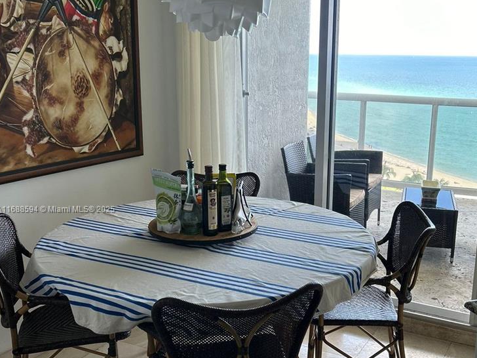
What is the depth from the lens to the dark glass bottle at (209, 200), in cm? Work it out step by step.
Opposite edges: (209, 165), (210, 236)
Actual size across the view ≈ 30.1 cm
Apparent size = √((210 - 209)² + (236 - 165)²) = 71 px
Focal length ≈ 570 px
Distance = focal length × actual size / apparent size = 570 × 30.1 / 71 = 241.6 cm
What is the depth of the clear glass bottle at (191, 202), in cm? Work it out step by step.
Opposite edges: (190, 159), (190, 235)
Actual size across the view ≈ 32.7 cm
Apparent size = 235 - 159 = 76 px
Distance = focal length × actual size / apparent size = 570 × 32.7 / 76 = 245.2 cm
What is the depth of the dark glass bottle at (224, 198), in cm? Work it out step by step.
Opposite edges: (225, 164), (225, 232)
Actual size across the view ≈ 29.1 cm
Apparent size = 232 - 164 = 68 px
Distance = focal length × actual size / apparent size = 570 × 29.1 / 68 = 243.9 cm
